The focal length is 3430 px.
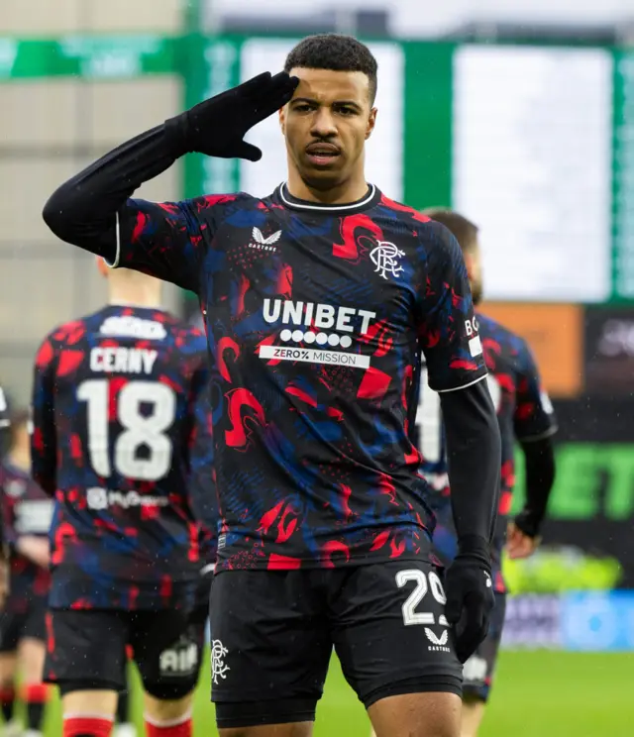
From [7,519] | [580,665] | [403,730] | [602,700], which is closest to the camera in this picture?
[403,730]

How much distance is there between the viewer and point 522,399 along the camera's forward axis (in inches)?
526

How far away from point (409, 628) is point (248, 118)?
1444mm

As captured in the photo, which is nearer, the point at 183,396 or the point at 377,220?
the point at 377,220

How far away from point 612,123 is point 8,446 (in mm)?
10397

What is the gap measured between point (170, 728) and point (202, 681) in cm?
1734

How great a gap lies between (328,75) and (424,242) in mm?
494

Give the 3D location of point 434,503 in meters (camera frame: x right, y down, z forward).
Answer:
(0.43, 0.49, 12.54)

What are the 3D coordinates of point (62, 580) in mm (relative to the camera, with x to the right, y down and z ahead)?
(-919, 769, 12414)

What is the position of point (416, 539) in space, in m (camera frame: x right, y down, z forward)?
(0.25, 0.43, 8.63)

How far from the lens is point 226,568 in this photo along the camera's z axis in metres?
8.68

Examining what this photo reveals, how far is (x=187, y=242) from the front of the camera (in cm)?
890

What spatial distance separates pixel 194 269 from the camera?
29.5ft

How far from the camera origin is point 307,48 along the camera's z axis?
891cm

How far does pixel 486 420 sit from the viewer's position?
8.83 metres

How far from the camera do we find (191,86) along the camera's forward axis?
1454 inches

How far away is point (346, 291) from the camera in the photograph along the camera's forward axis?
865 centimetres

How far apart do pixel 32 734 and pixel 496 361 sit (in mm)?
6512

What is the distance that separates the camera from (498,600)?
42.0 feet

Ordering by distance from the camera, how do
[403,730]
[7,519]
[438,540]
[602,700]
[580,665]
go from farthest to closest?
1. [580,665]
2. [602,700]
3. [7,519]
4. [438,540]
5. [403,730]

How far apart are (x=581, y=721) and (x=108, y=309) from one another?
10607mm

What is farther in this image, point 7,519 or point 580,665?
point 580,665

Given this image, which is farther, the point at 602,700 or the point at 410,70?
the point at 410,70
